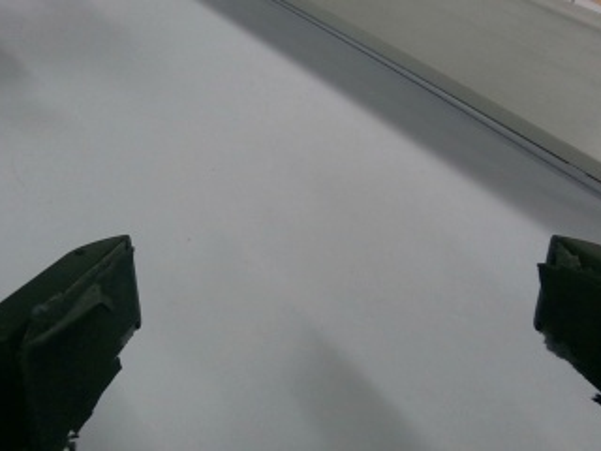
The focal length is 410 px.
[request] The spot at column 147, row 94 from the spot at column 126, row 374, distance?
(1) 0.077 metres
(2) 0.167 metres
[reply] 2
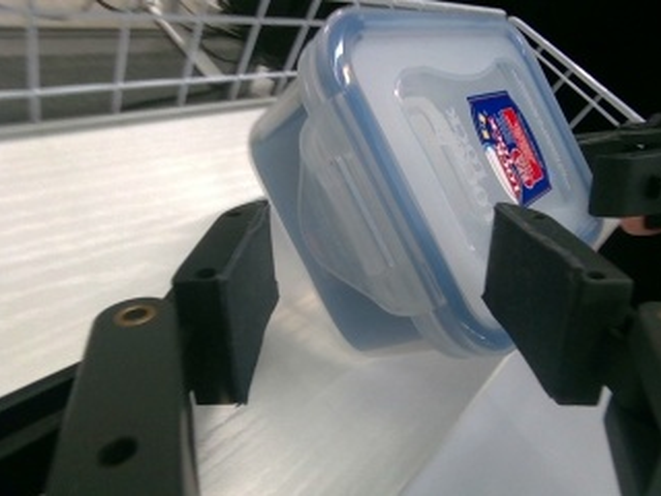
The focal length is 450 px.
[request] The spot at column 538, row 317 from the spot at column 502, row 395, distance?
(1) 0.382 metres
(2) 0.147 metres
(3) 0.237 metres
(4) 0.617 metres
[reply] 1
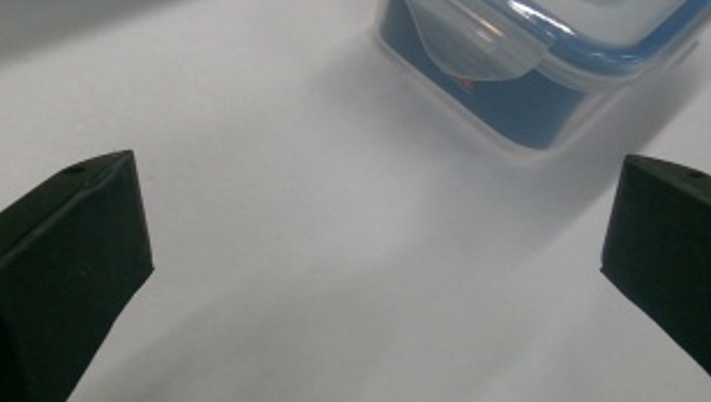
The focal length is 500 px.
[request] The spot at column 525, row 382 from the spot at column 358, row 273, distance?
(1) 0.013 metres
(2) 0.051 metres
(3) 0.026 metres
(4) 0.099 metres
[reply] 2
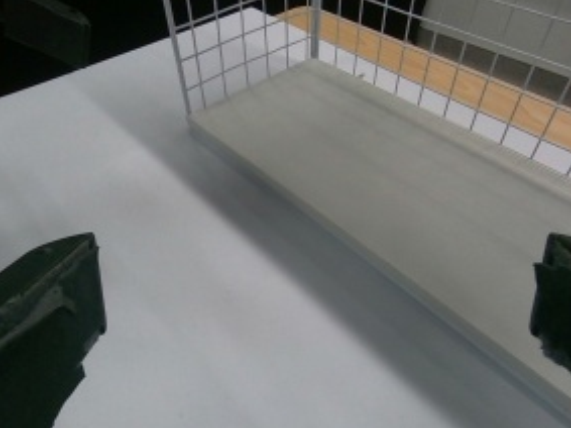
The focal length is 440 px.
[request] The spot at column 358, row 307 from the spot at column 214, row 342, distance?
(1) 0.086 metres
(2) 0.169 metres
[reply] 1
